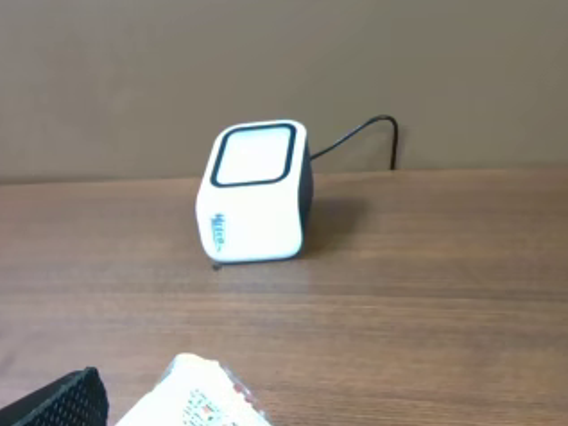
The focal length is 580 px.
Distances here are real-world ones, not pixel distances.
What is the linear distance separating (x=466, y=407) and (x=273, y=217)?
0.230 meters

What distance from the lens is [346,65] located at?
0.593m

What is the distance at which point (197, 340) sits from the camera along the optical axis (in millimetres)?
437

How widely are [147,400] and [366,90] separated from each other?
41.7cm

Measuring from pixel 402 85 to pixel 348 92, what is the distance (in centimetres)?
5.8

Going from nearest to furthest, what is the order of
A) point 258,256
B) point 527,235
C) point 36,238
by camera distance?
point 527,235, point 258,256, point 36,238

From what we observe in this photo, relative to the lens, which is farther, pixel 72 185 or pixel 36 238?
pixel 72 185

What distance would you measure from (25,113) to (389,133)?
45.1 cm

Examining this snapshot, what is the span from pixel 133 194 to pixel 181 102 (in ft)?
0.402

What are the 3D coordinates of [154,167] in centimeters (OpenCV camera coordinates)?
(-15.2, -5.7, 74.1)

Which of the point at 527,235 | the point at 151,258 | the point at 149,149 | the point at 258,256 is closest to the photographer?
the point at 527,235

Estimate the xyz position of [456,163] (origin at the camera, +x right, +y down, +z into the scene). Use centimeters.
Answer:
(18.5, -5.3, 60.6)

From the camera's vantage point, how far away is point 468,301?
406 millimetres

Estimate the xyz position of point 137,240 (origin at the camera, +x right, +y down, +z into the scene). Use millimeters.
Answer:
(-140, 26, 604)

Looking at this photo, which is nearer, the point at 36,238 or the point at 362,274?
the point at 362,274

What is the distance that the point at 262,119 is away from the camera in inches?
25.86

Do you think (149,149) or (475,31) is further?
(149,149)

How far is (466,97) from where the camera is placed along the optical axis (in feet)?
1.855

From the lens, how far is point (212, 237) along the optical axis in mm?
513

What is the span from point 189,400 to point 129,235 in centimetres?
38.8

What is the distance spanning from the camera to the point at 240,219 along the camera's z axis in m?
0.500

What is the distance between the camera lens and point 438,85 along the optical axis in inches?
22.41

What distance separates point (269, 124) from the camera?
56.1 cm
